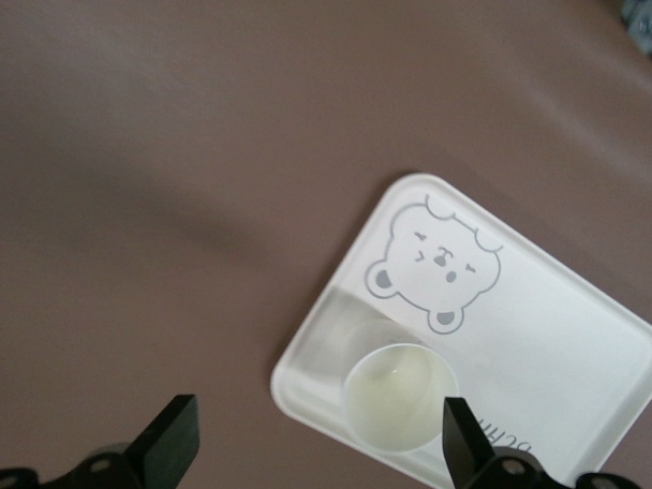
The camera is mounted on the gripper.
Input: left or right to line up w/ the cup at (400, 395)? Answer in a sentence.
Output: To center on the cup at (400, 395), the arm must translate right.
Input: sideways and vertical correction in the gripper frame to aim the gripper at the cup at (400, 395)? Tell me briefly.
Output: Move the gripper 5.4cm right and 6.1cm down.
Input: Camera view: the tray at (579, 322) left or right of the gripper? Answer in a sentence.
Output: Aligning the TCP with the tray at (579, 322) requires a shift to the right.
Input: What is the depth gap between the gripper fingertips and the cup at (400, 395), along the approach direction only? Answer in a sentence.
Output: Measured along the approach axis, the fingertips are short of the cup at (400, 395) by 16.8cm.
